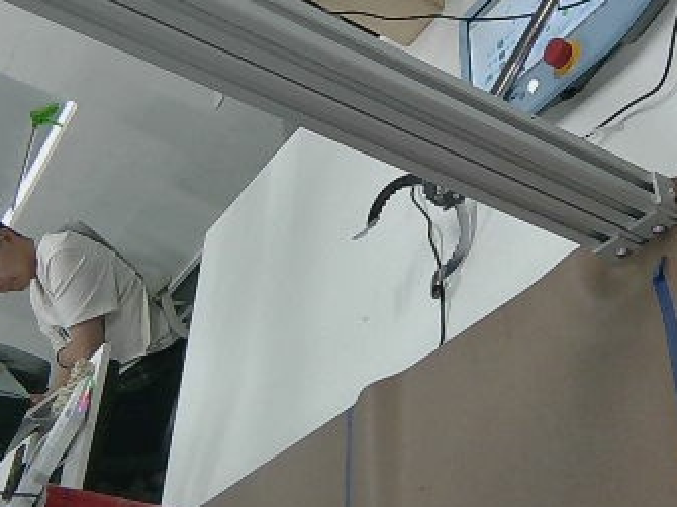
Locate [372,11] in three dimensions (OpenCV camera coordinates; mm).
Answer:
(46, -328, 1245)

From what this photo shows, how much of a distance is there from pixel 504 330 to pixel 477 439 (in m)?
0.09

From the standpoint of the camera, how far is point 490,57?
41.06 inches

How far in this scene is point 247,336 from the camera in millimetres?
1516

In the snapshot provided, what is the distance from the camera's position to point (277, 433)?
1301mm

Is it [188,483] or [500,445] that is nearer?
[500,445]

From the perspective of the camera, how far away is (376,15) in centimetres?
124.8

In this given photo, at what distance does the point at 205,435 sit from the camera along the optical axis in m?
1.53

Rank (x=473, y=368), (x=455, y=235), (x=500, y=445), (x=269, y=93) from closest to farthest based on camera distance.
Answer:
(x=269, y=93) < (x=500, y=445) < (x=473, y=368) < (x=455, y=235)

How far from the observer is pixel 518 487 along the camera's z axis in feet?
2.18

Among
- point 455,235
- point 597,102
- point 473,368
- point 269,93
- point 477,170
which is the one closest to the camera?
point 269,93

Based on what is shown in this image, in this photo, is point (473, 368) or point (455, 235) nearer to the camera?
point (473, 368)

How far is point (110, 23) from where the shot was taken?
47.1 cm

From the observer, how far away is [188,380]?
169.4 centimetres

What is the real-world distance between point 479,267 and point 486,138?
1.514 ft

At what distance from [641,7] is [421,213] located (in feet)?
1.30

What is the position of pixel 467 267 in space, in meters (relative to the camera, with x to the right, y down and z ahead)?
(0.140, 0.015, 1.004)

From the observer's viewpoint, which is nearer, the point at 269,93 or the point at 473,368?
the point at 269,93

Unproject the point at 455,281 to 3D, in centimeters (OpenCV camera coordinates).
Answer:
(12.8, 3.1, 101.7)

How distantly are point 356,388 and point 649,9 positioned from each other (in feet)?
1.85

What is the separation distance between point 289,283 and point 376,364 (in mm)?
346

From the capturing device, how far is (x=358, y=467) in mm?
866

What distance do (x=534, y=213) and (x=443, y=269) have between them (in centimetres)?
44.7
